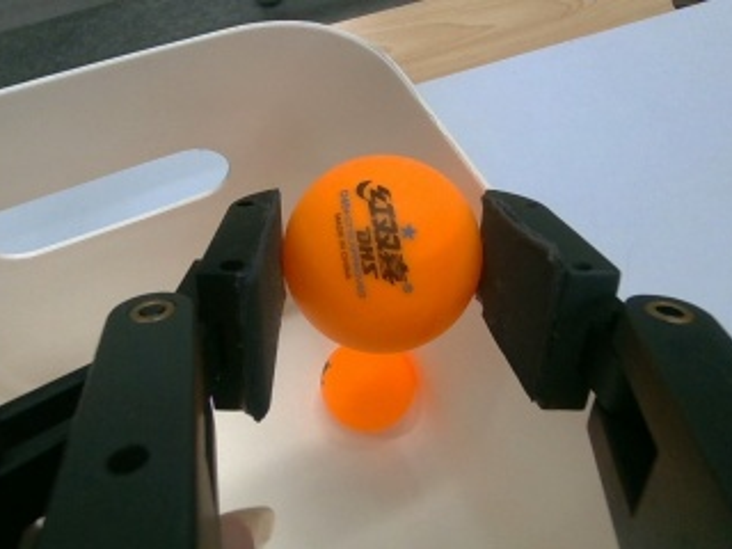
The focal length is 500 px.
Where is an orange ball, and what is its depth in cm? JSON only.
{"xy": [369, 383], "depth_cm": 21.6}
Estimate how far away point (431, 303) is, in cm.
9.9
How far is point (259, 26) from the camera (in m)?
0.133
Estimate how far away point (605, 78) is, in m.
0.331
